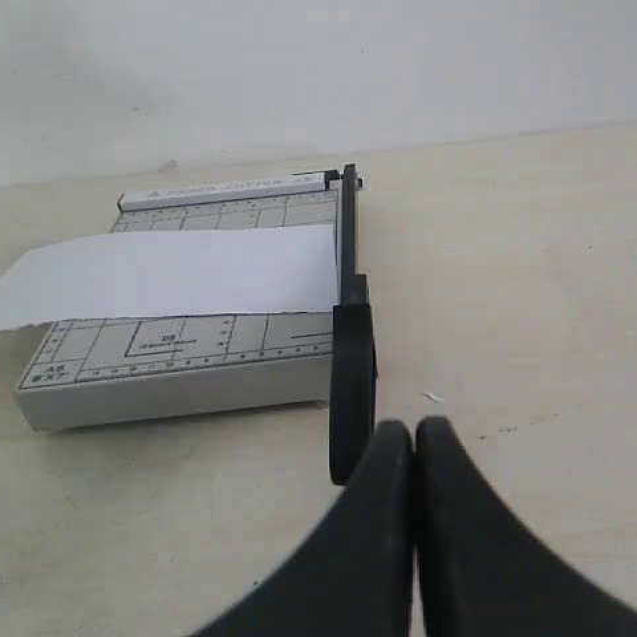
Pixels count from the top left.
the cutter blade at pixel column 349, row 332 side-to-side offset	left by 0.030 metres
axial distance tip to the cutter blade at pixel column 349, row 332	0.200 metres
